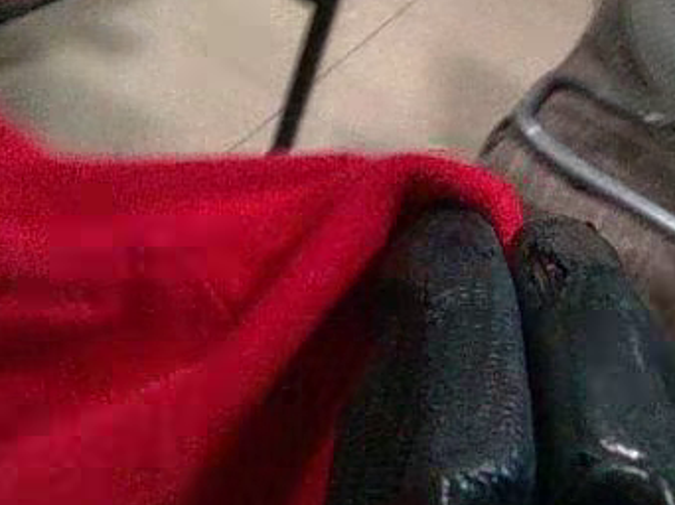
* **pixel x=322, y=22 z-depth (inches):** 33.5
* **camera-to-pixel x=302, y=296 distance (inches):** 3.4
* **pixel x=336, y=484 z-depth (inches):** 2.5
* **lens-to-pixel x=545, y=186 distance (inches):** 30.1
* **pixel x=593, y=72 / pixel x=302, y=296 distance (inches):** 33.8
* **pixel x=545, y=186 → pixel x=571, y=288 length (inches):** 28.3
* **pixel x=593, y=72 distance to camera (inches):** 34.2
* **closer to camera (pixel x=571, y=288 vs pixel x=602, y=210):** pixel x=571, y=288
